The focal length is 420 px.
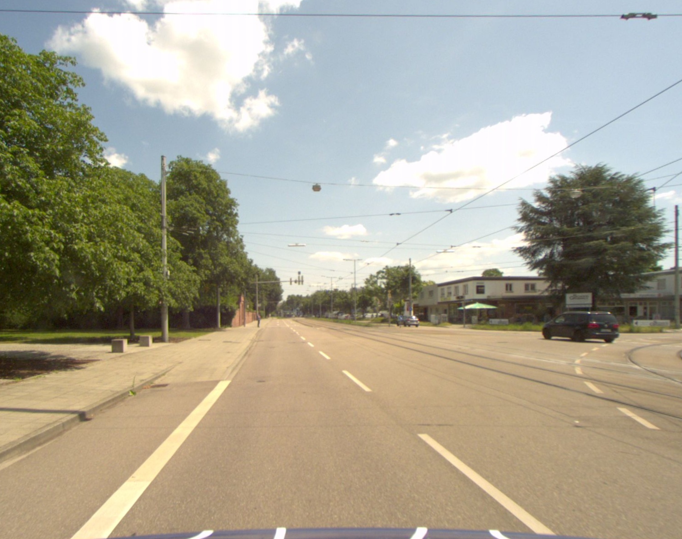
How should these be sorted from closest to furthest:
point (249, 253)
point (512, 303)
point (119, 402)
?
1. point (119, 402)
2. point (249, 253)
3. point (512, 303)

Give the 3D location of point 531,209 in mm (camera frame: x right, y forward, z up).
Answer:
(21926, 54755, 6687)

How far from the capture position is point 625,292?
59946 mm

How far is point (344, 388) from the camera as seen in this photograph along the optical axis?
29.0 feet

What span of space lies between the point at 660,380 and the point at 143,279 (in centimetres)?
1961

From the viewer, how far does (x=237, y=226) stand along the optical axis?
34.8 metres

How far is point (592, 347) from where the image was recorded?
65.2 ft

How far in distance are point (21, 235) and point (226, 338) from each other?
1877 cm

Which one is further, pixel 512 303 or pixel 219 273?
pixel 512 303

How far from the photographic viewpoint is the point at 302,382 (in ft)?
31.4

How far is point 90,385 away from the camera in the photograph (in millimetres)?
8662

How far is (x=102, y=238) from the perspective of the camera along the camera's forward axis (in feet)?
35.5

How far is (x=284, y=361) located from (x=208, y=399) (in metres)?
6.26

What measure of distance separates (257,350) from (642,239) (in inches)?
1834

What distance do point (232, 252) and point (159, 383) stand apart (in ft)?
89.2

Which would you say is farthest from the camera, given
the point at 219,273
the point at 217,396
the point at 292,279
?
the point at 292,279

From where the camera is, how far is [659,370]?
1260 centimetres

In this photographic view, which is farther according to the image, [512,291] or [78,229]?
[512,291]

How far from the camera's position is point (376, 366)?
1264cm

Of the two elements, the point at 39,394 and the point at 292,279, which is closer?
the point at 39,394

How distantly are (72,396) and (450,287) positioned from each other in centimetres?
7001

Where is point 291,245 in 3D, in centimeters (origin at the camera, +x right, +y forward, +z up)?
(-518, 4057, 223)

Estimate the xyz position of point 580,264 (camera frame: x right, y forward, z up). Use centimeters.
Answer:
(2517, 4957, 14)
